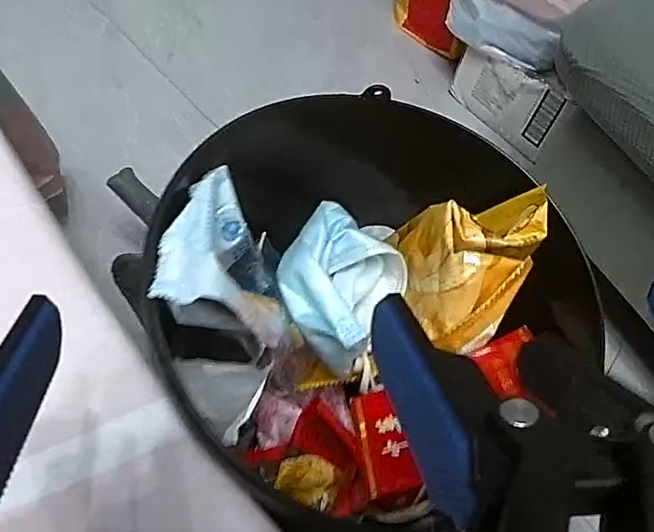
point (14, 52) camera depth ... 81.0cm
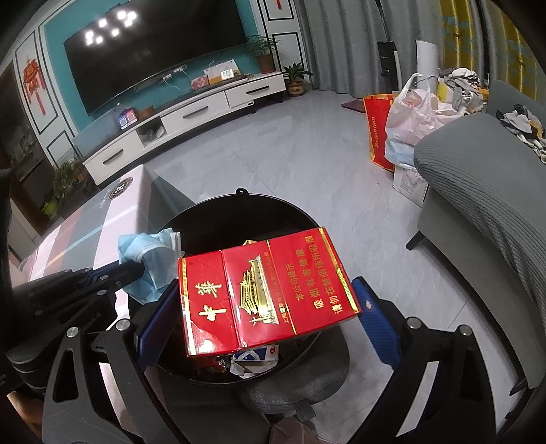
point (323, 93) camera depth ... 200.5cm
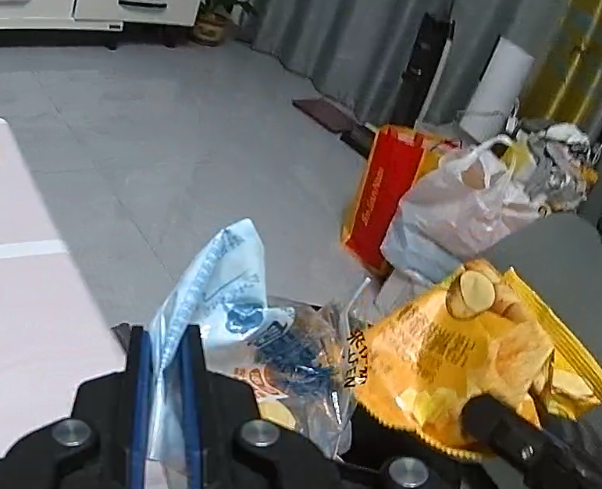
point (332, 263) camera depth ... 125.5cm
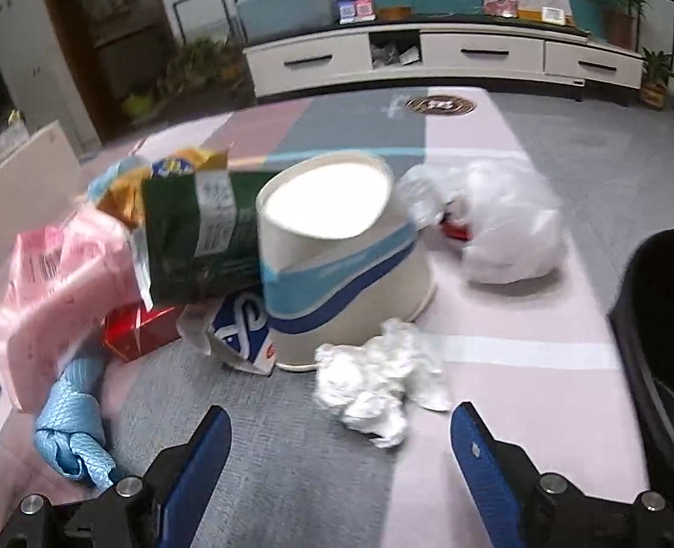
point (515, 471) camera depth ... 7.4cm
